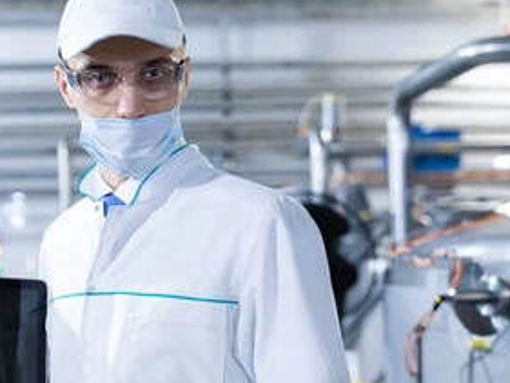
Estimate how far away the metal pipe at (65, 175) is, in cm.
390.2
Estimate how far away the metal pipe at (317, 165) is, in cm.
335.2
